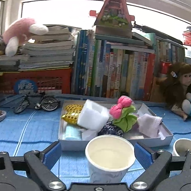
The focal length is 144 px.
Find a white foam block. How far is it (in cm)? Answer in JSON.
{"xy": [93, 116], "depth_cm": 33.6}
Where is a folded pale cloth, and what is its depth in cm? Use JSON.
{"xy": [149, 123], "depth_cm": 37.3}
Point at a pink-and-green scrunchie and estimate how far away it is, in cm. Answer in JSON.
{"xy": [123, 112], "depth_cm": 35.2}
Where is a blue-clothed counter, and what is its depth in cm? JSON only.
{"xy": [3, 130], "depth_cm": 34.9}
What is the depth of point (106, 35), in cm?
53.0
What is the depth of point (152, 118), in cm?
37.3
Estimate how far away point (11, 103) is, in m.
0.493
